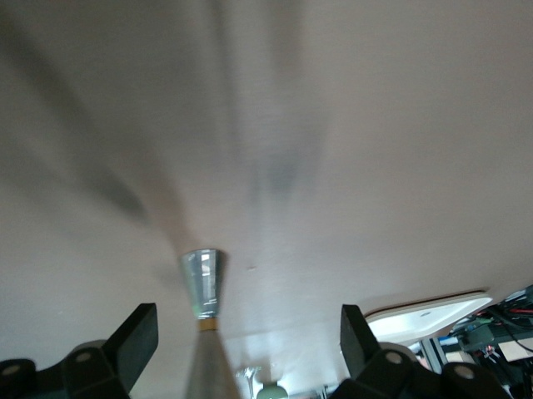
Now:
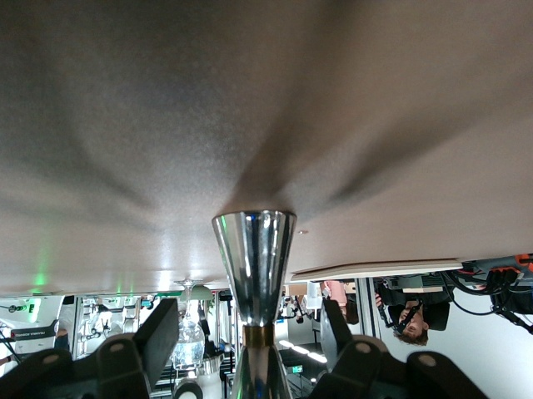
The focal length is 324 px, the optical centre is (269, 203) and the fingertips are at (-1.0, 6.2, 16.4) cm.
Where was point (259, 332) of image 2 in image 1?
[205, 324]
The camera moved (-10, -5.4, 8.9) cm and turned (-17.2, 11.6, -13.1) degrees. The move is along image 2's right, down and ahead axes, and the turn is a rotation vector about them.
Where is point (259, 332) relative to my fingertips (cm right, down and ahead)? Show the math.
Match in image 1: (205, 324)
Lens distortion: small
Without the rotation = (205, 324) rotated by (17.2, -11.6, 13.1) degrees = (123, 202)
Disparity in x = 123 - 259 = -136 px
Pixels from centre = 123 - 269 = -146 px
Depth = (focal length * move right - pixels from centre * move ahead) / disparity = (324 * (-10) - (-146) * 8.9) / (-136) = (-3240 - (-1299.4)) / (-136) = -1940.6 / (-136) = 14.3 cm
Right of the camera = (x - centre x) * depth / focal length = (259 - 269) * 14.3 / 324 = -0.4 cm
Down from the camera = (y - centre y) * depth / focal length = (332 - 203) * 14.3 / 324 = 5.7 cm
From the fingertips = (right, down, depth) - fingertips = (-0.4, 5.7, 14.3) - (-1.0, 6.2, 16.4) = (0.6, -0.5, -2.1) cm
Between the fingers? yes
